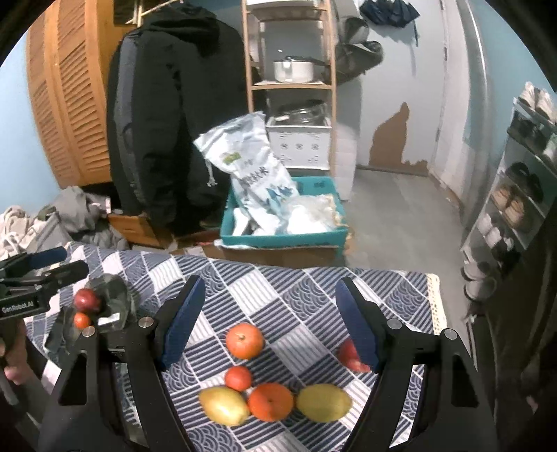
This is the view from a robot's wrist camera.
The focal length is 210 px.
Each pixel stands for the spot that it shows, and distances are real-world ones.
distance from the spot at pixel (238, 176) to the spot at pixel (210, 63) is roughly 17 inches
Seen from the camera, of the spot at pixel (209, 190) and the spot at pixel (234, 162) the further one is the spot at pixel (209, 190).
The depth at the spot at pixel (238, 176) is 22 inches.
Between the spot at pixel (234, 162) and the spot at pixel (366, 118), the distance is 48 inches.
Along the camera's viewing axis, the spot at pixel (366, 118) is 50 inches out.
